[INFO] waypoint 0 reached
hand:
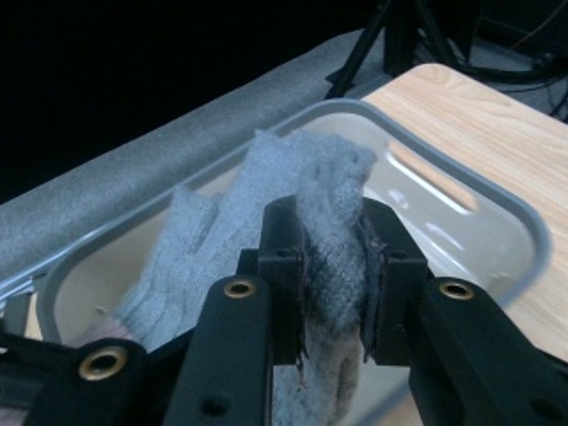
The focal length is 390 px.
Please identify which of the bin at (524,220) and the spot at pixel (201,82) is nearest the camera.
The bin at (524,220) is nearer.
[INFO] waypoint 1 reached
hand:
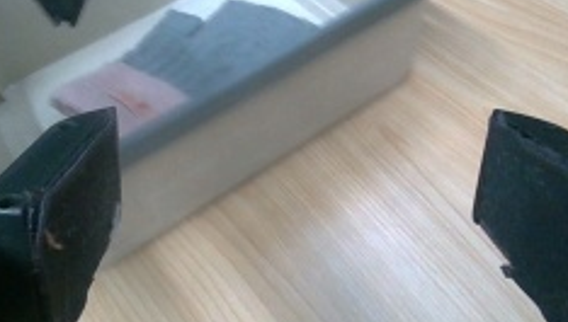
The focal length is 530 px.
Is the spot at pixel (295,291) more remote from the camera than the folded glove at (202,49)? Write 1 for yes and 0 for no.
0
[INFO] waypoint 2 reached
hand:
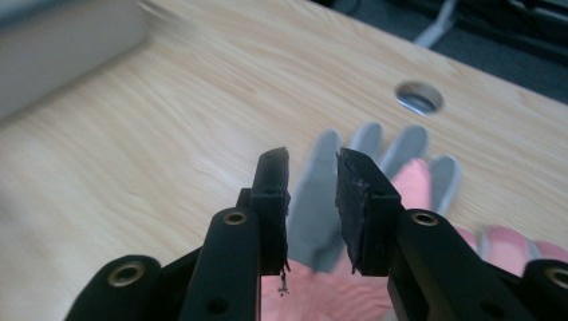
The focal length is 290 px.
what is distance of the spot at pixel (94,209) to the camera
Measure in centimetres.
Approximately 23.3 centimeters.
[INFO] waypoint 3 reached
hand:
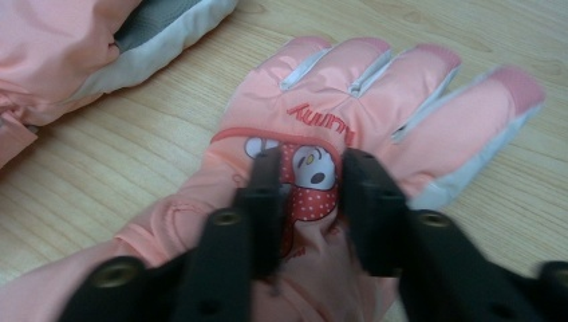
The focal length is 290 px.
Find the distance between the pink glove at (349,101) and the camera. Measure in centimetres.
Roughly 12.6 centimeters from the viewpoint.
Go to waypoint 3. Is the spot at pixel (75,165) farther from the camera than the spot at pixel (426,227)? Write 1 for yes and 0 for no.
1
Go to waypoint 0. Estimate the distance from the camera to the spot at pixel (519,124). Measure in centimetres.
37.7 centimeters.
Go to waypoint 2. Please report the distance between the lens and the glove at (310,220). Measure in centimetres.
About 19.1 centimeters.
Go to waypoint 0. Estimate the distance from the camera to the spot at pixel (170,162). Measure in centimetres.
I'd estimate 122.5 centimeters.
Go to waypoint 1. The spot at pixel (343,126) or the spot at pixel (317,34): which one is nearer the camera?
The spot at pixel (317,34) is closer.
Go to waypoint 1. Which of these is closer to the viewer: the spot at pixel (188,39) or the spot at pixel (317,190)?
The spot at pixel (317,190) is nearer the lens.
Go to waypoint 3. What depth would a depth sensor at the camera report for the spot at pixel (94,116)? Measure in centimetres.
13.6 centimeters.
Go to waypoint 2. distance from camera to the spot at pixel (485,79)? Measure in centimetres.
It's 32.2 centimeters away.
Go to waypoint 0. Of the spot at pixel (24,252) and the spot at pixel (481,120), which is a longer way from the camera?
It's the spot at pixel (24,252).
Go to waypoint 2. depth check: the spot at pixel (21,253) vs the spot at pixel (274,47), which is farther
The farther one is the spot at pixel (274,47).
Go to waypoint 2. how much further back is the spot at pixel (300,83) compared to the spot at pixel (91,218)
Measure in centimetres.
The gap is 9.0 centimeters.
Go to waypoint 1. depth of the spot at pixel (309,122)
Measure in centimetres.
29.2 centimeters from the camera.
